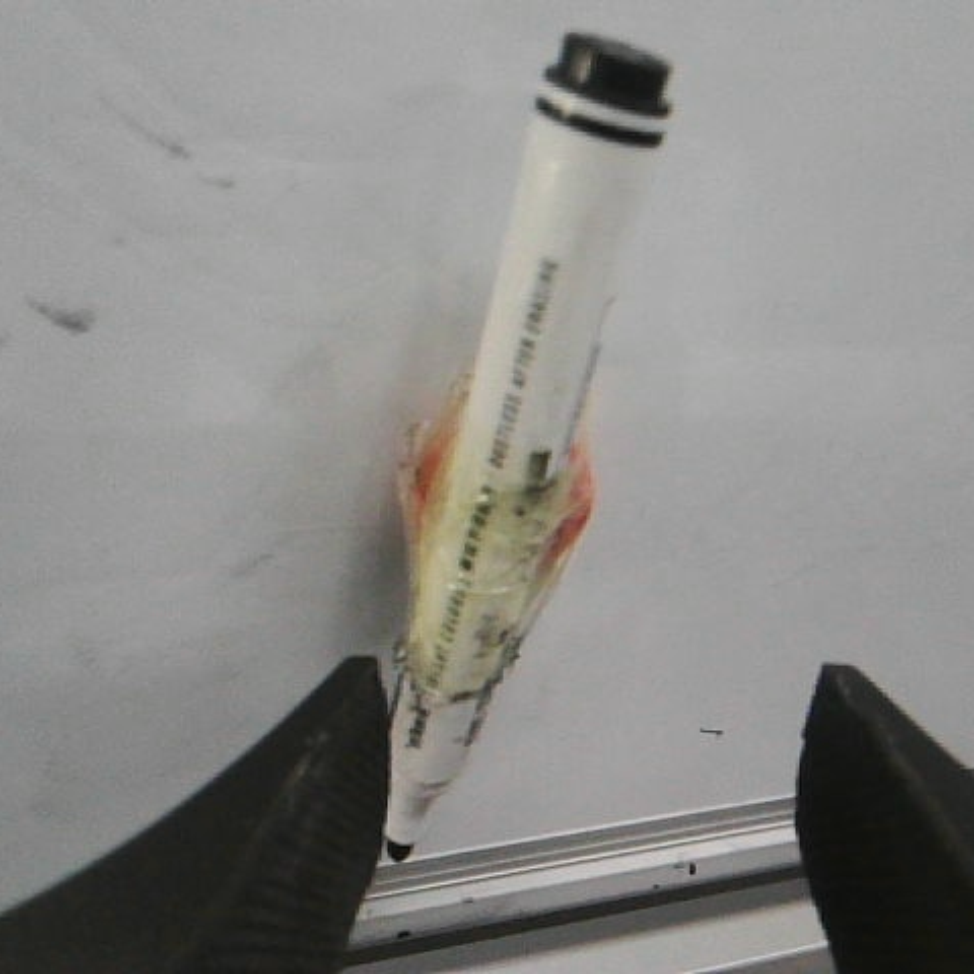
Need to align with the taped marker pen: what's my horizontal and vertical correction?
For the TCP to aim directly at the taped marker pen, the required in-plane correction is 14 mm to the left and 16 mm up.
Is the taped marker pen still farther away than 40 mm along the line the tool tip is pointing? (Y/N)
N
